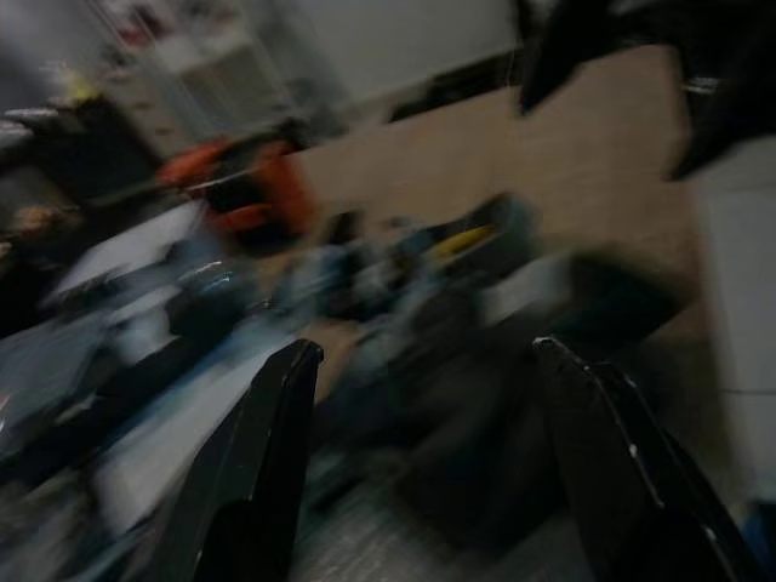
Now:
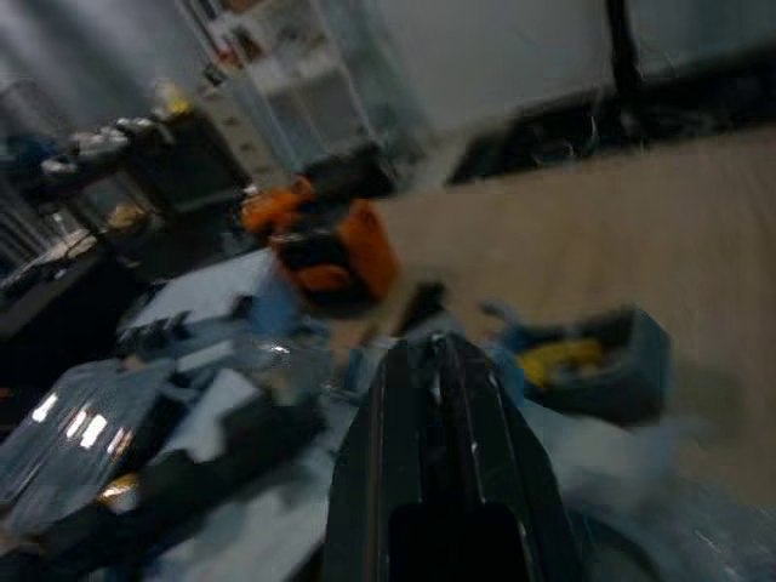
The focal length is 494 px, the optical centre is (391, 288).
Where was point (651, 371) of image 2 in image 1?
[522, 237]
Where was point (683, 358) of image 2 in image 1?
[551, 230]
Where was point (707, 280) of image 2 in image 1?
[571, 171]
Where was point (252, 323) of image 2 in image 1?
[185, 266]
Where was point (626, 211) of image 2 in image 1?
[510, 129]
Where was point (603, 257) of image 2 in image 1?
[491, 167]
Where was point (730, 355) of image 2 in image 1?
[585, 221]
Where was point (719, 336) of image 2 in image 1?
[578, 209]
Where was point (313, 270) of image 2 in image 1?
[236, 211]
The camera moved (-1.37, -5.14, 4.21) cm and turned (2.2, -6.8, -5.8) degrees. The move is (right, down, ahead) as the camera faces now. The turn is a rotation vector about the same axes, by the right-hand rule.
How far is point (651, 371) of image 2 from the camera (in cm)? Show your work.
In image 1: (522, 237)
Lens distortion: small
Corrected for the turn = (522, 237) rotated by (-2.2, 6.8, 5.8) degrees = (590, 271)
Shift in y = 271 - 371 = -100 px
Pixels from centre = 271 - 288 = -17 px
Depth = (focal length * move down - pixels from centre * move ahead) / shift = (494 * (-5.14) - (-17) * 4.21) / (-100) = (-2539.16 - (-71.57)) / (-100) = -2467.59 / (-100) = 24.7 cm
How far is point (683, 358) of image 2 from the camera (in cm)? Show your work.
In image 1: (551, 230)
Lens distortion: small
Corrected for the turn = (551, 230) rotated by (-2.2, 6.8, 5.8) degrees = (622, 267)
Shift in y = 267 - 358 = -91 px
Pixels from centre = 267 - 288 = -21 px
Depth = (focal length * move down - pixels from centre * move ahead) / shift = (494 * (-5.14) - (-21) * 4.21) / (-91) = (-2539.16 - (-88.41)) / (-91) = -2450.75 / (-91) = 26.9 cm
